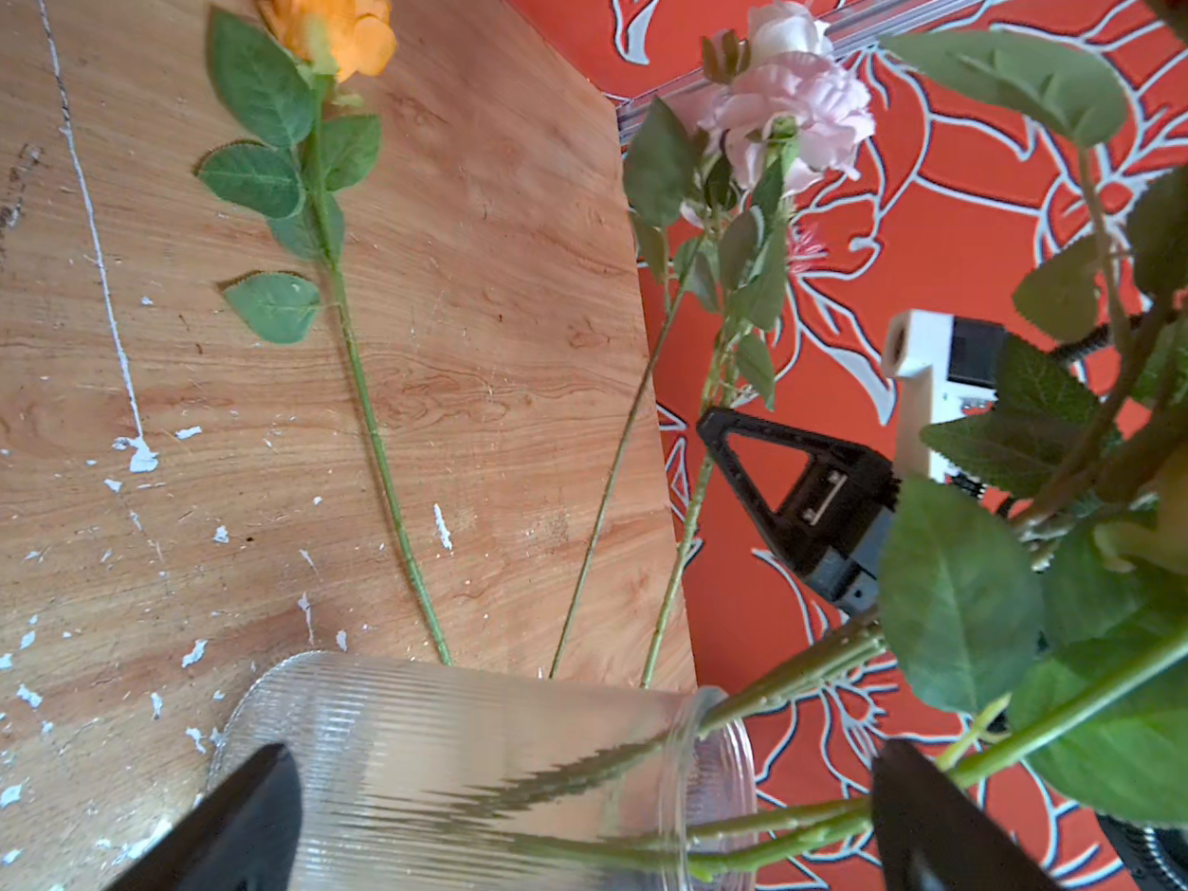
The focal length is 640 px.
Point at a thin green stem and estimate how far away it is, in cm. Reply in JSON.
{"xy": [601, 511], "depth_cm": 57.1}
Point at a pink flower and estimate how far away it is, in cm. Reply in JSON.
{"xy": [766, 100], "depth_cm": 25.8}
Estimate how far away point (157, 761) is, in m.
0.241
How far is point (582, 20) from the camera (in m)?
0.641
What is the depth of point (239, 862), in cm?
7.9
